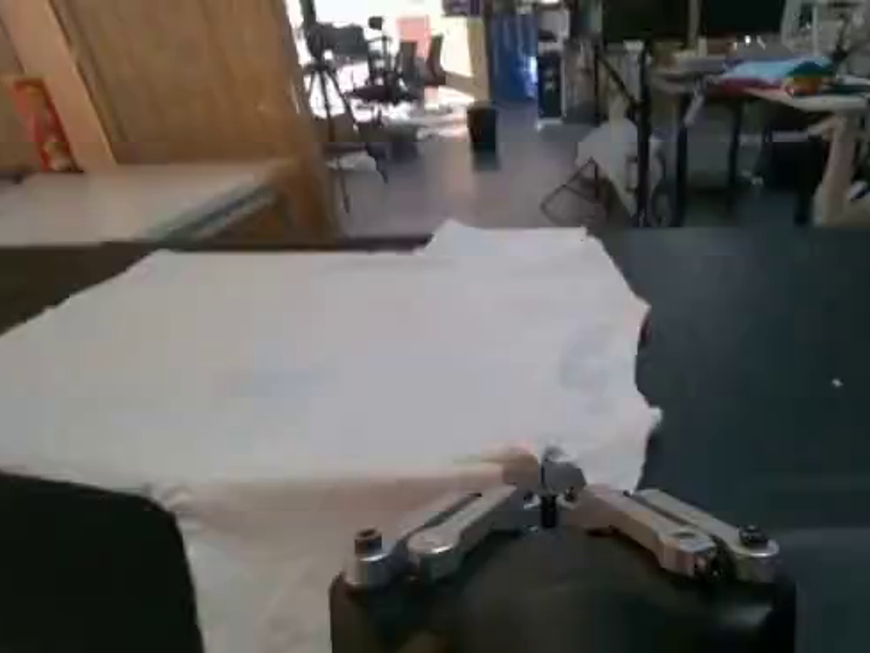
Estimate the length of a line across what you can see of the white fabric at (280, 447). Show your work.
Real span ≈ 42.5 cm
Opposite edges: (20, 473), (656, 411)
Span in pixels = √((656 − 20)² + (473 − 411)²) = 639 px
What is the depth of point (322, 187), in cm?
121.9
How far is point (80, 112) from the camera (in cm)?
146.6
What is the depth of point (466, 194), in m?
4.065
